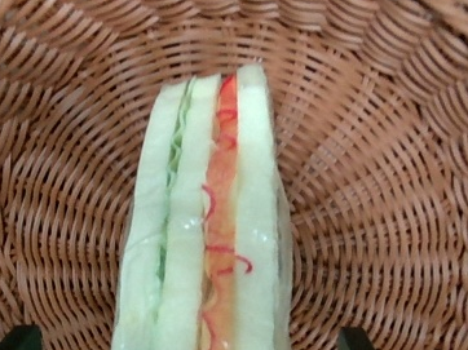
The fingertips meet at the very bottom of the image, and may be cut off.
What's the depth to the reddish-brown wicker basket at (435,181)? (in inches) Round it. Just the number.
Answer:
9
Align with the reddish-brown wicker basket at (435,181): left or right?
Answer:
right
State the distance between the gripper fingertips and the sandwich at (204,297). (in inches) Round it. Just the number.
Answer:
1
